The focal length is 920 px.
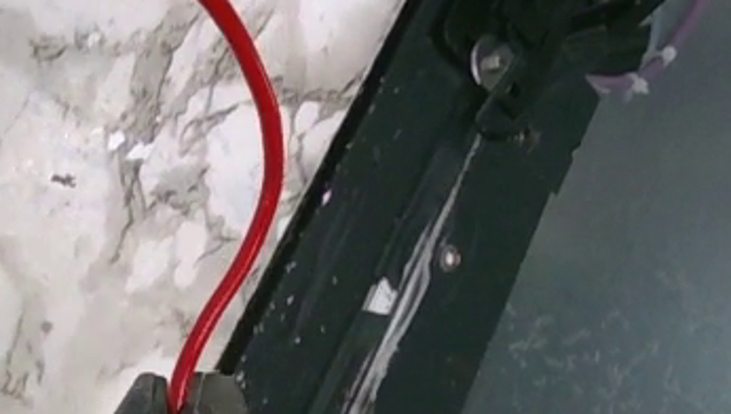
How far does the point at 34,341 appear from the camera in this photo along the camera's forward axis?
12.27 inches

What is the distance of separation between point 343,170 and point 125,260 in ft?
0.37

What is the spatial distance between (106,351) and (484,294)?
7.98 inches

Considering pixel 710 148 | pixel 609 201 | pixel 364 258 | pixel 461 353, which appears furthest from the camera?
pixel 710 148

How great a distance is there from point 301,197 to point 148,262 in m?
0.08

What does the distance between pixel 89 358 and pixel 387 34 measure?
8.12 inches

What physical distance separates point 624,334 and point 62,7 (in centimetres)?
35.9

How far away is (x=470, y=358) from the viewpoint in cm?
45.3

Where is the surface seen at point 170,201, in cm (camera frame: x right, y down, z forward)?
(-7.7, -0.2, 35.1)

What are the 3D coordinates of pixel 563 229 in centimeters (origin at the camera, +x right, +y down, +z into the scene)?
(10.2, 1.3, 50.3)

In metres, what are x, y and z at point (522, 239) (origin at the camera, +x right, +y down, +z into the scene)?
(0.078, 0.018, 0.481)

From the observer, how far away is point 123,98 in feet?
1.12

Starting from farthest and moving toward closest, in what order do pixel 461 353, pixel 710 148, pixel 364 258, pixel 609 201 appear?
pixel 710 148 → pixel 609 201 → pixel 461 353 → pixel 364 258

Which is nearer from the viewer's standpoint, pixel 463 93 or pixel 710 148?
pixel 463 93

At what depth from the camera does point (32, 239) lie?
313 mm

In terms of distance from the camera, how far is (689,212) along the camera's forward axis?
22.82 inches

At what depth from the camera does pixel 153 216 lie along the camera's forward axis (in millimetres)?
346

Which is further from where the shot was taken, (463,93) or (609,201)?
(609,201)

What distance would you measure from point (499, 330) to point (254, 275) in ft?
0.49

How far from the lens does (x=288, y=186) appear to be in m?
0.39

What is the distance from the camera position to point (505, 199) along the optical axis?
0.47 m

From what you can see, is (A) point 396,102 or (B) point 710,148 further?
(B) point 710,148

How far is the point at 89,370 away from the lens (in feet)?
1.07
